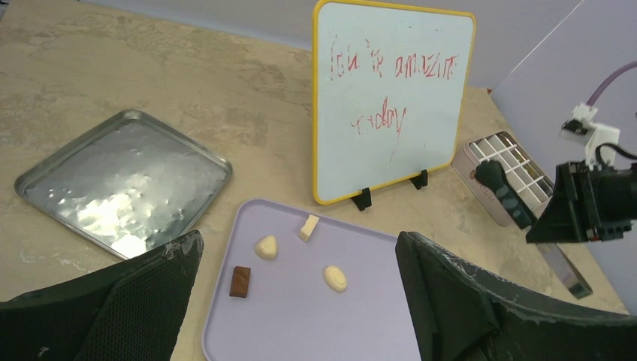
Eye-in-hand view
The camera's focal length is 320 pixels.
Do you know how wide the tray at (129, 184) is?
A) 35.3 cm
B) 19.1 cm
B) 19.1 cm
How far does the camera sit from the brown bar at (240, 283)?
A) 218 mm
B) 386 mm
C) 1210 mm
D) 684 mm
B) 386 mm
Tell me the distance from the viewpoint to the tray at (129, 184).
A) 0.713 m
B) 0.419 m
B) 0.419 m
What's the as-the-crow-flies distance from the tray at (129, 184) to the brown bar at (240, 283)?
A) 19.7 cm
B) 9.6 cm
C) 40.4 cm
A) 19.7 cm
